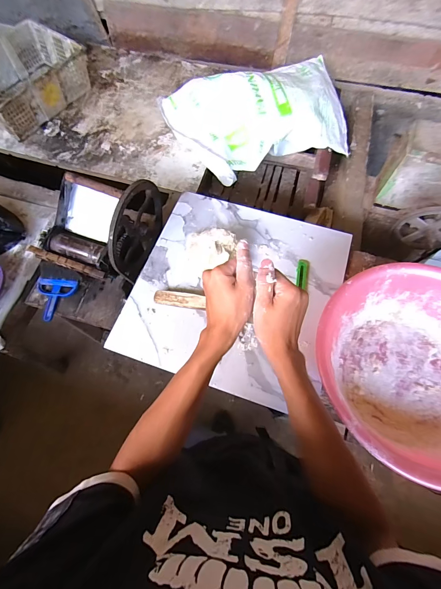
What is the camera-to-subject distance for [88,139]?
4.227 ft

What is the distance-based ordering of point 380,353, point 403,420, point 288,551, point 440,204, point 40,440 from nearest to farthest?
point 288,551 < point 403,420 < point 380,353 < point 440,204 < point 40,440

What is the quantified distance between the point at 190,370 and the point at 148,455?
111 mm

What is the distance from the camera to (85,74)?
135.3cm

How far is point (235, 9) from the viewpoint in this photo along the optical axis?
1323mm

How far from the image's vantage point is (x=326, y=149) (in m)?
1.17

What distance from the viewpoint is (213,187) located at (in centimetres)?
133.9

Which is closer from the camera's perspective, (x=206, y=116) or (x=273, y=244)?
(x=273, y=244)

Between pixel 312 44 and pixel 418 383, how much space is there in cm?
151.7

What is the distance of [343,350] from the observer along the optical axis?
2.278ft

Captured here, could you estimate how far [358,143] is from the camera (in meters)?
1.28

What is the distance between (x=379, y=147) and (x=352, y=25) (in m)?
0.59

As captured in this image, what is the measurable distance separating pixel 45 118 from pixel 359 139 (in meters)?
1.38

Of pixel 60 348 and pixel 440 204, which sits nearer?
pixel 440 204

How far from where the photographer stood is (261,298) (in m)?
0.39

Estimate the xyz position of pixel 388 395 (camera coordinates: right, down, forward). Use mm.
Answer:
(365, 218, 650)

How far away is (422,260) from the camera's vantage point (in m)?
1.18

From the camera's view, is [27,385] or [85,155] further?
[27,385]

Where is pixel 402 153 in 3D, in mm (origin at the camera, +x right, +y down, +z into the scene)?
(568, -438, 932)

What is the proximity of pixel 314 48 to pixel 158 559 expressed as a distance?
1.83 metres

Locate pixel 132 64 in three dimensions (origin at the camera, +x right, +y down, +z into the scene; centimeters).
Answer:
(-43.5, -113.5, 148.3)

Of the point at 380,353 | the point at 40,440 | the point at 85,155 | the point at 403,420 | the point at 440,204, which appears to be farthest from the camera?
the point at 40,440

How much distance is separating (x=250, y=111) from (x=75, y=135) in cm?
76.5
